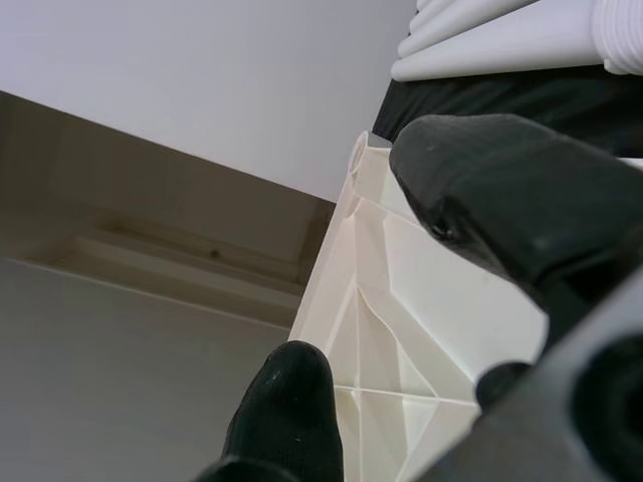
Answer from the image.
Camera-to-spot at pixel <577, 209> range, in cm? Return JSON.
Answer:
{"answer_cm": 4.7}
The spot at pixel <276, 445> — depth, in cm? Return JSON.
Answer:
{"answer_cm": 7.8}
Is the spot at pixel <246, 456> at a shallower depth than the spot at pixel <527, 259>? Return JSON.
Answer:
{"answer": false}
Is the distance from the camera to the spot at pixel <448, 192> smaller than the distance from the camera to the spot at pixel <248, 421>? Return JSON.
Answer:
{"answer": true}
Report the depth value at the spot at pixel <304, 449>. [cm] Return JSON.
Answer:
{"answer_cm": 7.9}
